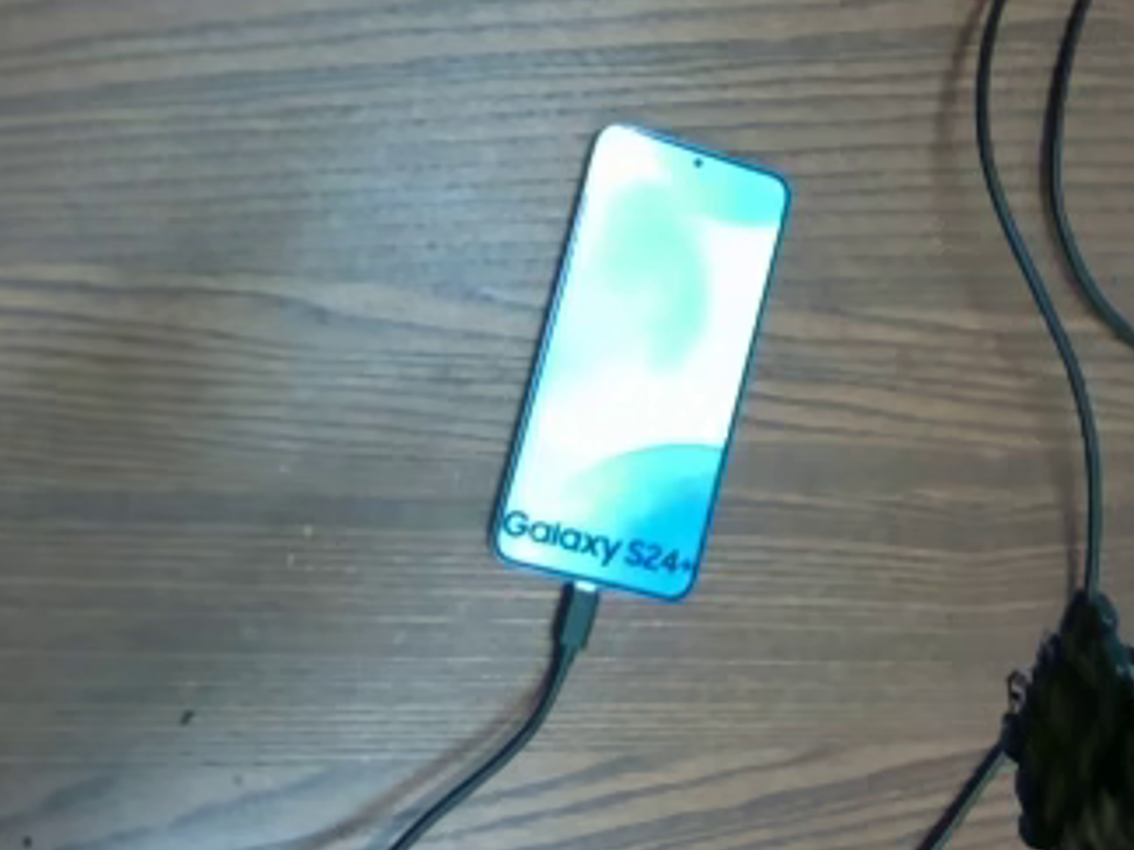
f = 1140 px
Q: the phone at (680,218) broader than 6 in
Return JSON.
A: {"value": false}
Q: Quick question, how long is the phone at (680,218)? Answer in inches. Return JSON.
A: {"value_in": 6.2}
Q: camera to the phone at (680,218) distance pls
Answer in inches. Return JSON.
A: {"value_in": 16.0}
